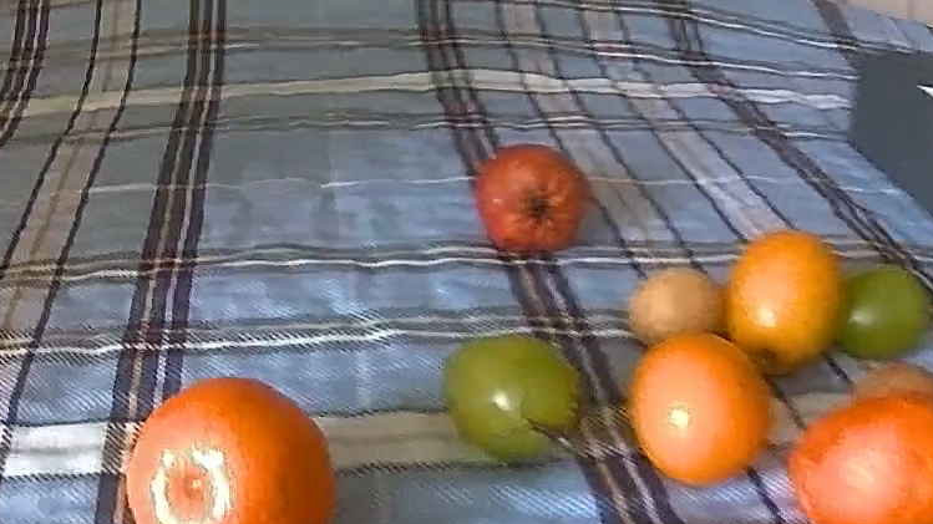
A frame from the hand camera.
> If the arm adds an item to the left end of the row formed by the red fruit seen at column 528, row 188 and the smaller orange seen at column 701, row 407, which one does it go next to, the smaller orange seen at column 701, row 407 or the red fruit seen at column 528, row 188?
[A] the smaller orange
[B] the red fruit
[B]
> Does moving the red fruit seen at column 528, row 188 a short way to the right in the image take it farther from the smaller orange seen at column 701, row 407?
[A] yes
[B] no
[B]
